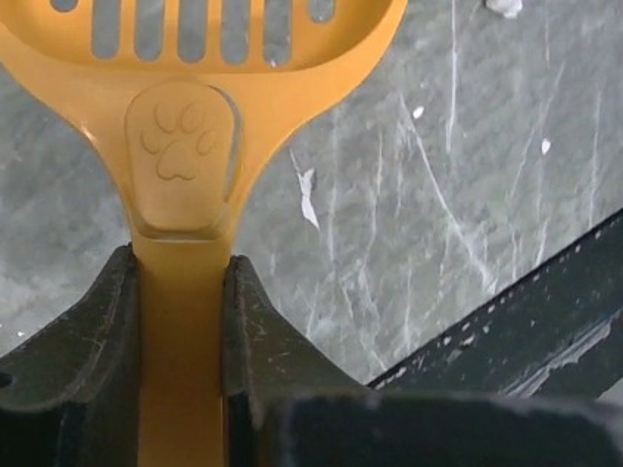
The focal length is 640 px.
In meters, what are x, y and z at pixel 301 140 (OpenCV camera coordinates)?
(-0.006, -0.049, 0.335)

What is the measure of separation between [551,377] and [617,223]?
0.118 meters

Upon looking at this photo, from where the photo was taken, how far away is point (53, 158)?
27.0 cm

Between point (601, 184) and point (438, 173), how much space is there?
0.477ft

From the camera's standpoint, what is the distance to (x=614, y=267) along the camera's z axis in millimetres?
485

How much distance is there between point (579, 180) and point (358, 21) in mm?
356

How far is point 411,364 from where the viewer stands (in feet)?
1.320

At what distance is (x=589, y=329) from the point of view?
0.482 m

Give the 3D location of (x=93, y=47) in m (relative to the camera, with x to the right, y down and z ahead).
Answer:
(-0.049, -0.042, 0.136)

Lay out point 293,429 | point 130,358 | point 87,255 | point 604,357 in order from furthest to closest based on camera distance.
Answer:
point 604,357, point 87,255, point 130,358, point 293,429

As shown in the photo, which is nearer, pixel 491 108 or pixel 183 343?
pixel 183 343

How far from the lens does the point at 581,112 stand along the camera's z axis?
0.441 m

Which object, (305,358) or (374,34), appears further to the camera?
(374,34)

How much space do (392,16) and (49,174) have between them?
19.2 cm

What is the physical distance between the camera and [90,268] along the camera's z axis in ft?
0.945

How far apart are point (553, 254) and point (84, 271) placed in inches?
12.25

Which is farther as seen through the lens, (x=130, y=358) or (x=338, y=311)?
(x=338, y=311)

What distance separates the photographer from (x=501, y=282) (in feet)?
1.413

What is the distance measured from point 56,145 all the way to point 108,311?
0.633 feet

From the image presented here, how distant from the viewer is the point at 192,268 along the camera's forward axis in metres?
0.120

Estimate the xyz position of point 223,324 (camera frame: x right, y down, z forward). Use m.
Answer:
(-0.014, 0.014, 0.101)

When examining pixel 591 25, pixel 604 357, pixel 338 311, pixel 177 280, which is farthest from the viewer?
pixel 604 357

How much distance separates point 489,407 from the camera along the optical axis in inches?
1.47
